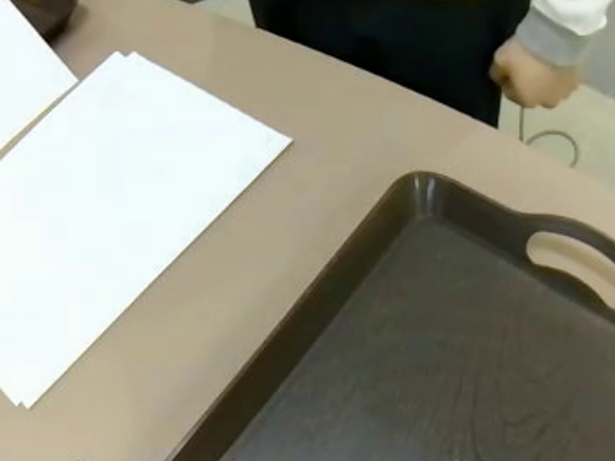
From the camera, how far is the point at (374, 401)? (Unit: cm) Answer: 39.5 centimetres
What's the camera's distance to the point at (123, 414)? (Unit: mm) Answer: 414 millimetres
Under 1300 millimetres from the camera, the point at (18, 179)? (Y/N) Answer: Y
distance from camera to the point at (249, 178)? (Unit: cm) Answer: 51.0 centimetres
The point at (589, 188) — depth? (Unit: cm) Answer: 47.0 centimetres
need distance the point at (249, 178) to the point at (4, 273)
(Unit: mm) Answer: 219 millimetres
